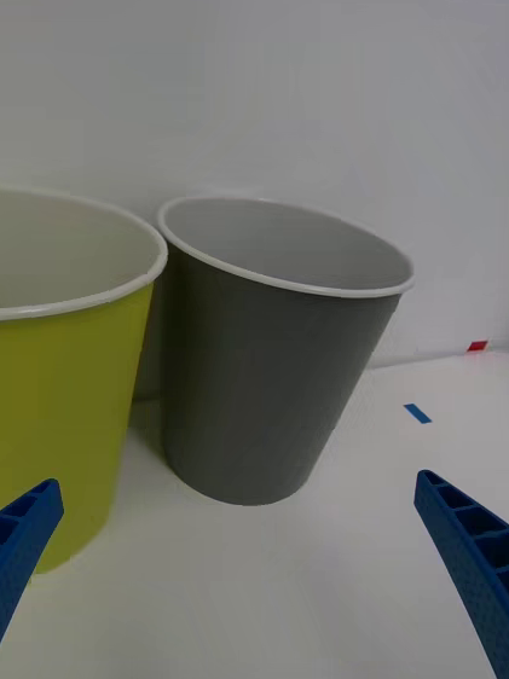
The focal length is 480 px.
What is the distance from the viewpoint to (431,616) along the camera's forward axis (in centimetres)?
36.5

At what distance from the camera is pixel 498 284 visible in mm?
729

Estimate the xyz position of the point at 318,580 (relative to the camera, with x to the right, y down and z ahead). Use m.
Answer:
(0.051, 0.193, 0.373)

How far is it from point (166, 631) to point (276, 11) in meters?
0.484

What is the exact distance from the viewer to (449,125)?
534mm

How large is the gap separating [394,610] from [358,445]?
0.632 feet

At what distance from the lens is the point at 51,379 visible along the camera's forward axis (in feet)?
0.778

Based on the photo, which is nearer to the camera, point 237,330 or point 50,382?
point 50,382

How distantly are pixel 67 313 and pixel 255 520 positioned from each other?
0.275 metres

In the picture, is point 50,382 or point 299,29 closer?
point 50,382

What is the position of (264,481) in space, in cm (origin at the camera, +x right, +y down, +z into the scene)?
(0.8, 12.4, 40.9)

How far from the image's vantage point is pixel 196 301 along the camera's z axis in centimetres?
33.1

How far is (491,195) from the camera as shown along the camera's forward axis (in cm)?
62.0

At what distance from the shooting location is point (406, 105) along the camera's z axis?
0.497 meters

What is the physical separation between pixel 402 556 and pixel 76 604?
268 millimetres

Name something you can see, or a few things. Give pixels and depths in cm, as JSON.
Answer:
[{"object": "light green bin", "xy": [38, 364], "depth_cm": 22.6}, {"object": "gray bin", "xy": [273, 376], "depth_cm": 34.1}]

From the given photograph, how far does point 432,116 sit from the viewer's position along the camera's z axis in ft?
1.699

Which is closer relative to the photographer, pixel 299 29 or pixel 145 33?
pixel 145 33
